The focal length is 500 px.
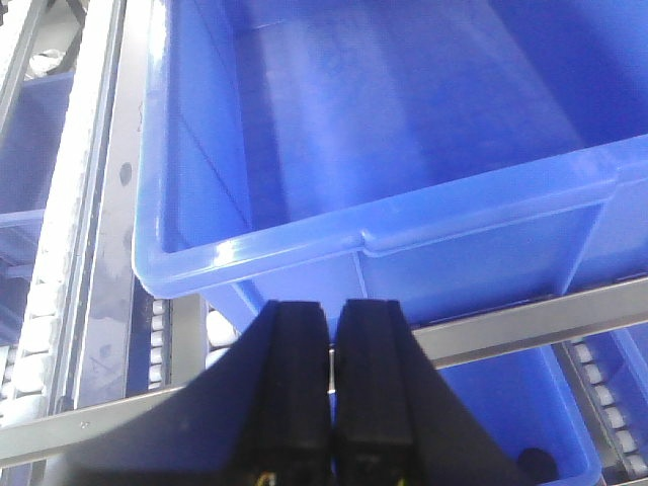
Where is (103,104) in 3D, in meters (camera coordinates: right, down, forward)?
(-0.260, -0.151, 0.621)

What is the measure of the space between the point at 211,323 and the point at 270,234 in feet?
0.665

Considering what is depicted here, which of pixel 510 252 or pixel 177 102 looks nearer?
pixel 510 252

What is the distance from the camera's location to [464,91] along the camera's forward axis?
1.622 ft

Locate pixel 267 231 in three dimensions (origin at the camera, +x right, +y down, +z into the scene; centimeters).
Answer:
(-2.3, 0.3, 24.4)

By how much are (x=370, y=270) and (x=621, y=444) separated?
69.0 centimetres

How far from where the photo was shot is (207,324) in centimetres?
41.9

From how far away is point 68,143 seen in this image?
1.956 ft

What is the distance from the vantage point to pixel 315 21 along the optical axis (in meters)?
0.593

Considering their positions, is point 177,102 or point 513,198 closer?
point 513,198

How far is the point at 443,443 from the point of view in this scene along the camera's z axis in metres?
0.071

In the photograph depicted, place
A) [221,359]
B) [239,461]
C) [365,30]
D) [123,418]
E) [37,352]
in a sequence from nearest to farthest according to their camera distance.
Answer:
[239,461], [221,359], [123,418], [37,352], [365,30]

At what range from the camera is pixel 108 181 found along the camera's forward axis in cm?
50.7

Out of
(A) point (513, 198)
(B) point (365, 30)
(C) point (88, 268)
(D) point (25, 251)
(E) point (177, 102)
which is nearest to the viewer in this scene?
(A) point (513, 198)

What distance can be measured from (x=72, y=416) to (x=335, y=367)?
0.354m

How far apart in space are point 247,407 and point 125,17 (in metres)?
0.773

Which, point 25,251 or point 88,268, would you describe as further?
point 25,251

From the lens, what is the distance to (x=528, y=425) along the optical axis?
0.772 metres

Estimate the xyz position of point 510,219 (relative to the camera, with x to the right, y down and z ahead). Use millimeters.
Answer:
(90, -3, 230)

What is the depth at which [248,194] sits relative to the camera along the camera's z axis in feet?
1.544

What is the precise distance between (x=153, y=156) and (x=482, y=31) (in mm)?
405

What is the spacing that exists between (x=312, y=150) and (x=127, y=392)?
0.267 m

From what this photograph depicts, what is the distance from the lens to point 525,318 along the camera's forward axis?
342mm
